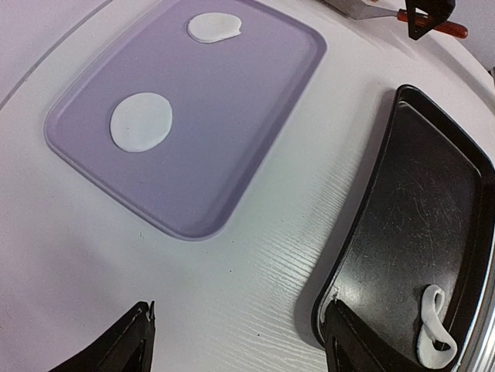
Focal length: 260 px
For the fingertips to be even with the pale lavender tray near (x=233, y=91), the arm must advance 9 inches.
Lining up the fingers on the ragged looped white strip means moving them 9 inches right and 8 inches down.
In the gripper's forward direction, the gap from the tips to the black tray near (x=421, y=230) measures 6 inches.
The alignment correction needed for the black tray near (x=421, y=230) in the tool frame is 9 inches right and 3 inches down.
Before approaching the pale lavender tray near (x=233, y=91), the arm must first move 0 inches left and 2 inches up.
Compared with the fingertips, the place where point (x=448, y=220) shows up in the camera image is higher.
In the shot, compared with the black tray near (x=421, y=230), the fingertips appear lower.
